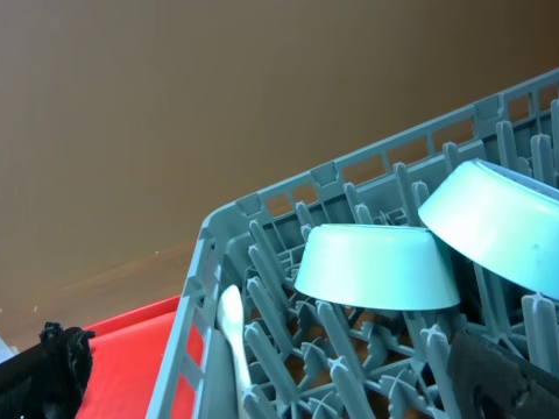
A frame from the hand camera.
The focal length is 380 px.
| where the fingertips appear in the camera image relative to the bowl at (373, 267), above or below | below |
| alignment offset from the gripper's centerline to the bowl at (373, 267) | 2.5 in to the right; 2.5 in down |
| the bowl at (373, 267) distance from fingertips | 6.3 in |
